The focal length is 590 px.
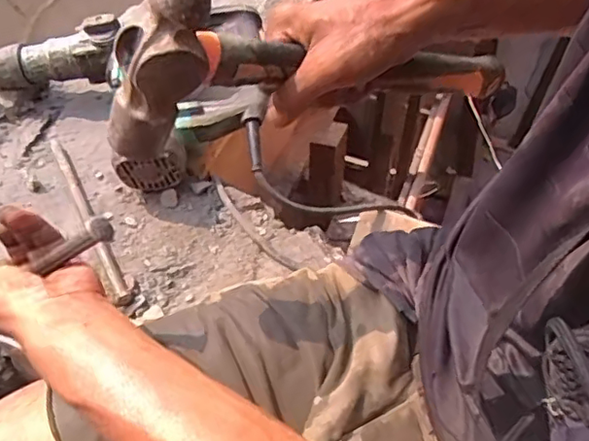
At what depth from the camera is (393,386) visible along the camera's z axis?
1.379 ft

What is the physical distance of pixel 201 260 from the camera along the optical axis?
0.660 m

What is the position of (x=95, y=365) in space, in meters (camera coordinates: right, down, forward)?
(-0.116, 0.085, 0.345)

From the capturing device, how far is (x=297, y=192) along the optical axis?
117.6cm

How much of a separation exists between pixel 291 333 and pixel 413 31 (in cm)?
23.7

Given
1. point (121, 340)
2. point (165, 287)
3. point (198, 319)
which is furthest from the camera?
point (165, 287)

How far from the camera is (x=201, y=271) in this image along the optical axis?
651 mm

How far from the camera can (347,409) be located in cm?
39.5

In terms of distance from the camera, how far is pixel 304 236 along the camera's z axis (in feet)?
2.227

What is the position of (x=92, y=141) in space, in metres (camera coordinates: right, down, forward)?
(-0.259, -0.102, 0.762)

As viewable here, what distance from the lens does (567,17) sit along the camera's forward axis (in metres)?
0.425

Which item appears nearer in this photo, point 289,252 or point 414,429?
point 414,429

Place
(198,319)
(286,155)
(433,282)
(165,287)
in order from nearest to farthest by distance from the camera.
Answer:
(433,282) → (198,319) → (165,287) → (286,155)

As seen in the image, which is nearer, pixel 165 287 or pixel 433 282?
pixel 433 282

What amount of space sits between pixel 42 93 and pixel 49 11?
41.4 cm

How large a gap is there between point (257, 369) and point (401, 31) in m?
0.256

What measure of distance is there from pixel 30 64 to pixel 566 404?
2.449ft

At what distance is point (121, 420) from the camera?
32.3 cm

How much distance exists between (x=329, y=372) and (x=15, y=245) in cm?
26.3

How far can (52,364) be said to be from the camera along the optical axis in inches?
13.95

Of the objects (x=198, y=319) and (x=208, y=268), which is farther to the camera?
(x=208, y=268)

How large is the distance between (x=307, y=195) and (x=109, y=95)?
481 millimetres

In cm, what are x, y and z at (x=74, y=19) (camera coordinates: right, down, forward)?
(-43.7, -39.8, 117.5)
